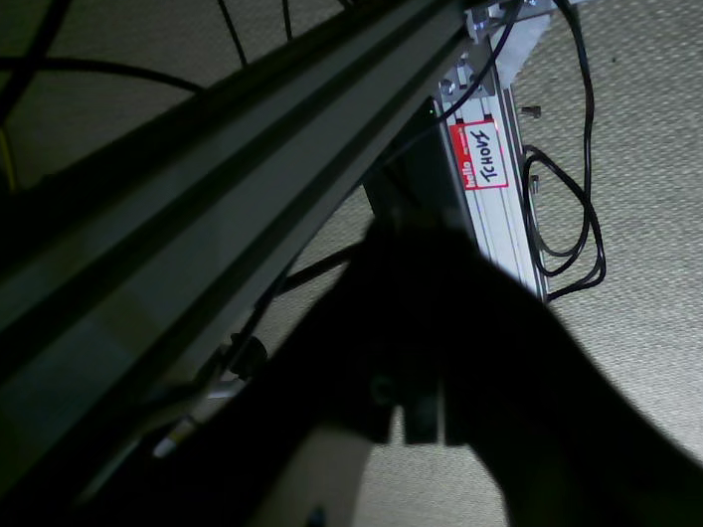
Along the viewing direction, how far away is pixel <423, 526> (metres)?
1.054 metres
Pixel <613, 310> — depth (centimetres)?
65.7 centimetres
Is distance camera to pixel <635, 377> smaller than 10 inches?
no
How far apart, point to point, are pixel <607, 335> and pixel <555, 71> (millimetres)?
352 millimetres
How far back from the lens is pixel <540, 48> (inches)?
20.8 inches
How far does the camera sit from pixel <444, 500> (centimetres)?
97.9 centimetres
